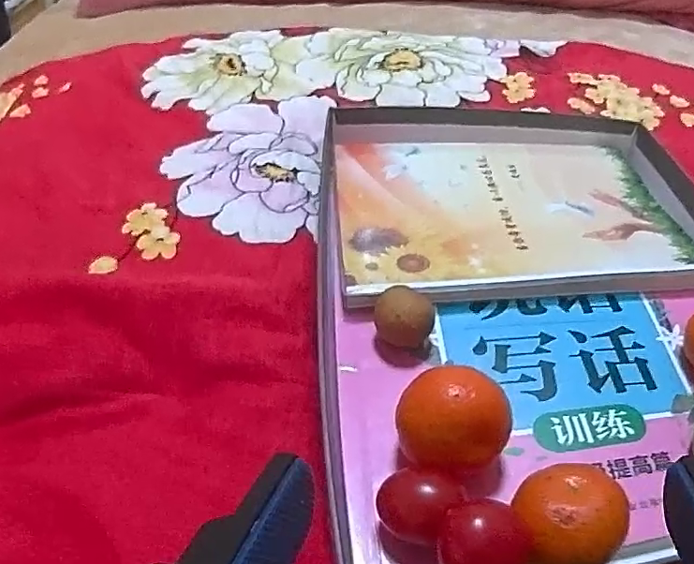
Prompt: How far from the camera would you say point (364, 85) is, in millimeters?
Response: 436 millimeters

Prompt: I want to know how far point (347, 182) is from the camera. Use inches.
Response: 13.2 inches

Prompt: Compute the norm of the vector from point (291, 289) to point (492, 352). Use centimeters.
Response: 10.0 centimeters

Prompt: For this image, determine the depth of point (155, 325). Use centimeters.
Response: 26.5 centimeters

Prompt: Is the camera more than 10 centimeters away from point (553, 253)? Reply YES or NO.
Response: YES

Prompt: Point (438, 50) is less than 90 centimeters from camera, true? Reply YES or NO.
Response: YES

